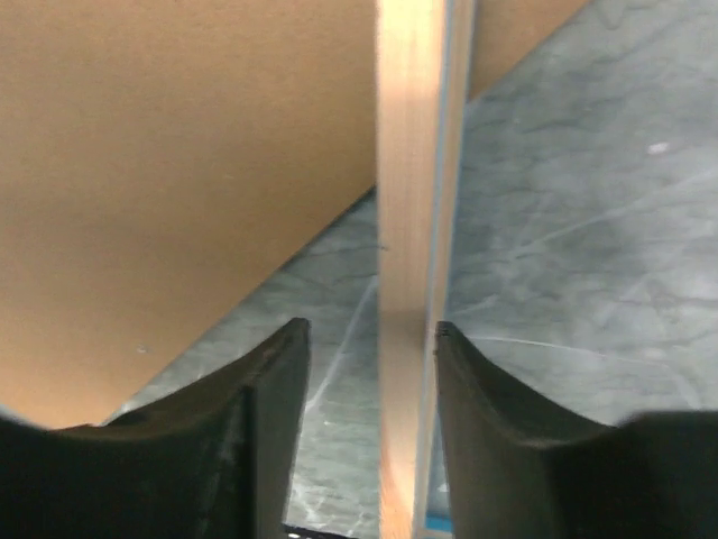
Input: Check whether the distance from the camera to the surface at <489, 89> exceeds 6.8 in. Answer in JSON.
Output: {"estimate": false}
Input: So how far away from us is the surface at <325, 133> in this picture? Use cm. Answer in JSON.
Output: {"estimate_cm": 13.9}
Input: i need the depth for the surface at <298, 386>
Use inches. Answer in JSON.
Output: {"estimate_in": 5.2}
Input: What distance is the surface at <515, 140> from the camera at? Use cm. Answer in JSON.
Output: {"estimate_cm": 13.1}
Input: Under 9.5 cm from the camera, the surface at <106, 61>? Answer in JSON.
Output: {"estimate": false}
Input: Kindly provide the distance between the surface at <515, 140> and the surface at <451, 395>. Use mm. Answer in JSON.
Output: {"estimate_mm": 71}
